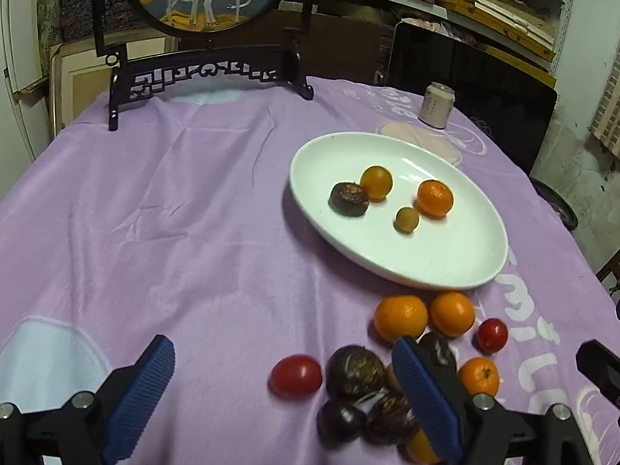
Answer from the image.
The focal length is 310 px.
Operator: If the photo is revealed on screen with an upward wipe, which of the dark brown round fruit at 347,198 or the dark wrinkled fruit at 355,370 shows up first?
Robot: the dark wrinkled fruit
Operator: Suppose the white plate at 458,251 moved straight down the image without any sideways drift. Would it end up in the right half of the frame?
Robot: yes
